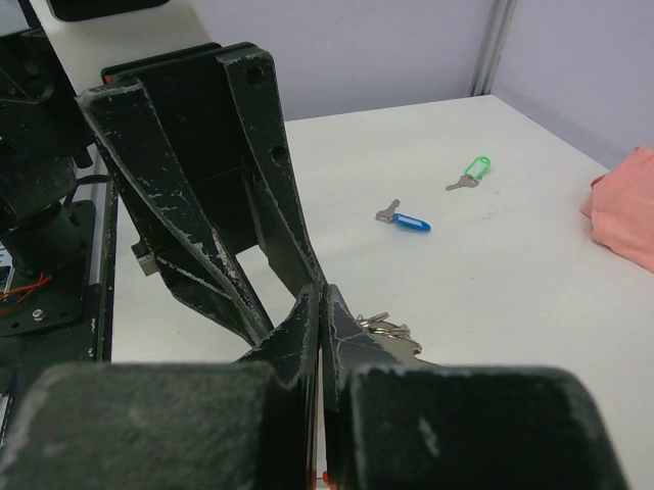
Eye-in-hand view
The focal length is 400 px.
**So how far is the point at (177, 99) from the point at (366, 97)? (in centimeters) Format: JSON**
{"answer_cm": 67.9}

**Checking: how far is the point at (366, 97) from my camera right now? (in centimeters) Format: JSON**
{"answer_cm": 77.3}

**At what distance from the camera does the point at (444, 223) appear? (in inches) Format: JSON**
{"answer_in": 19.5}

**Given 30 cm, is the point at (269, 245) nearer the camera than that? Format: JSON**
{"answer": true}

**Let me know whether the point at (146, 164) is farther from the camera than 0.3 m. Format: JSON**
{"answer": false}

